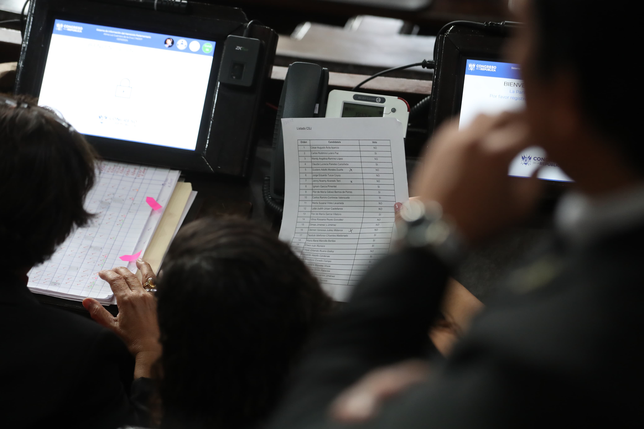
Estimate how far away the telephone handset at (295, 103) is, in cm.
401.4
